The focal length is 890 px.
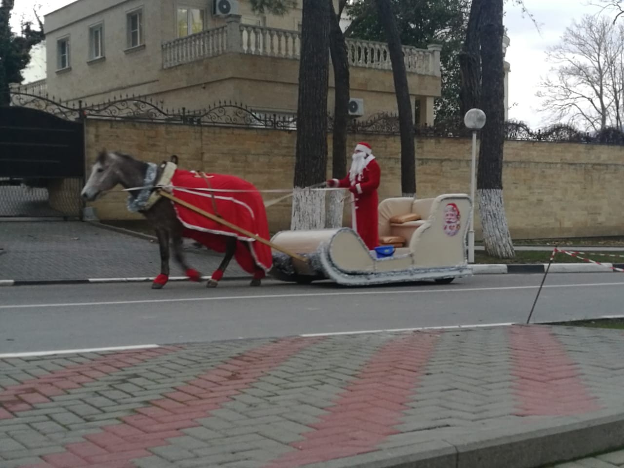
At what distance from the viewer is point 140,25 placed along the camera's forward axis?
30.9m

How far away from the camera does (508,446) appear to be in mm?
4922

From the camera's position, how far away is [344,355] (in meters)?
7.43

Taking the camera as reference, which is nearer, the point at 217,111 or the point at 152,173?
the point at 152,173

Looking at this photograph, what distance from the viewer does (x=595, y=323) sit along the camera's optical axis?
1058cm

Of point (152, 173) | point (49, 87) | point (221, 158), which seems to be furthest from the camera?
point (49, 87)

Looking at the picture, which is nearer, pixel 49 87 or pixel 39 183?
pixel 39 183

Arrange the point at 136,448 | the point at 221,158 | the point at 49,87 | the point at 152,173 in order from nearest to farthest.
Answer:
the point at 136,448
the point at 152,173
the point at 221,158
the point at 49,87

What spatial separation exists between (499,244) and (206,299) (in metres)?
10.4

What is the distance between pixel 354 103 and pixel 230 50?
490 centimetres

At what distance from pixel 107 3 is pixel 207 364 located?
27.9 m

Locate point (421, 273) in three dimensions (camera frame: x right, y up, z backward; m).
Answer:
(1.82, -0.65, -14.79)

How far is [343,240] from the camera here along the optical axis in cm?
1379

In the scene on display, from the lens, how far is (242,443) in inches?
185

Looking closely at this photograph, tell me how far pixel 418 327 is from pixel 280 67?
18.3m

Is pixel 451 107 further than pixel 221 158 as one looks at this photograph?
Yes

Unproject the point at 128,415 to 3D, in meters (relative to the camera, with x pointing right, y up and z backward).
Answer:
(-1.07, -1.07, -5.22)

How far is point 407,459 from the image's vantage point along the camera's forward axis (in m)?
4.48

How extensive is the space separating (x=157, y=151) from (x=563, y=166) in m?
15.0

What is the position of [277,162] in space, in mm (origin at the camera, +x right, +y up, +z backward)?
(-924, 1934, -23953)

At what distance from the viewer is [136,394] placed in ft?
18.9

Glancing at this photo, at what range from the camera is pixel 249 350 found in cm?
755

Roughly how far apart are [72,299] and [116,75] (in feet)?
70.2
